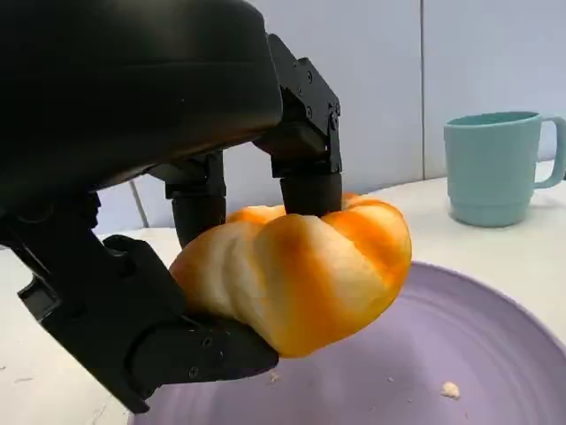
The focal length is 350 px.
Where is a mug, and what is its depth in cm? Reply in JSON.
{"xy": [495, 168], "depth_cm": 27.9}
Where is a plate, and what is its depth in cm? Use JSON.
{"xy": [461, 353], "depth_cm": 17.5}
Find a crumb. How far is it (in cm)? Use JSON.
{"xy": [451, 390], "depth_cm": 16.0}
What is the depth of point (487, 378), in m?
0.16
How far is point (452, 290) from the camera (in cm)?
20.0
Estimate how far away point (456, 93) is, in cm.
42.0
